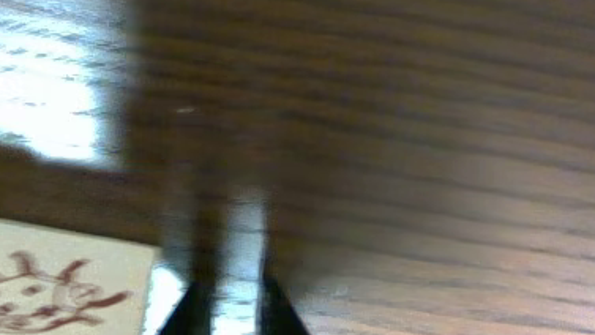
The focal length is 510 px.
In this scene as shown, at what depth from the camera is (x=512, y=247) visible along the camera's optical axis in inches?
3.87

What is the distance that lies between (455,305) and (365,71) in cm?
5.0

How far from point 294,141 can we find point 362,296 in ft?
0.113

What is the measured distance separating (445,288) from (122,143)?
65 millimetres

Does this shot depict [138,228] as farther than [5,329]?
Yes

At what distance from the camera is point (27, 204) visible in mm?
83

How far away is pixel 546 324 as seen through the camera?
0.353 ft

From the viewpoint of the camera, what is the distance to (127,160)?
8.2 cm

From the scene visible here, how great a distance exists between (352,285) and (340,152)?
2.7cm

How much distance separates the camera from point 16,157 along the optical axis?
0.079m

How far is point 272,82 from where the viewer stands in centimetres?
7.9

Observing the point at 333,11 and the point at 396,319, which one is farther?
the point at 396,319

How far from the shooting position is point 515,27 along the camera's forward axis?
0.080 m

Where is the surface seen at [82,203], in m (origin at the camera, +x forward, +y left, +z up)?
(0.084, 0.037, -0.006)

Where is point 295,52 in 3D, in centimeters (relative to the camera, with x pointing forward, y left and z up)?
(7.7, 0.0, 1.7)

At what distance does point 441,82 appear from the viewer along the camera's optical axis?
0.083 metres

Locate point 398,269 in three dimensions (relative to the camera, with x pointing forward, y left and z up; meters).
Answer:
(0.098, -0.018, -0.018)

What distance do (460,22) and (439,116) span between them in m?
0.015

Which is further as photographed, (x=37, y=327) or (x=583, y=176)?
(x=583, y=176)

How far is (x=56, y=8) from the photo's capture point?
0.070 m

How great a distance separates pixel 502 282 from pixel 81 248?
0.250ft
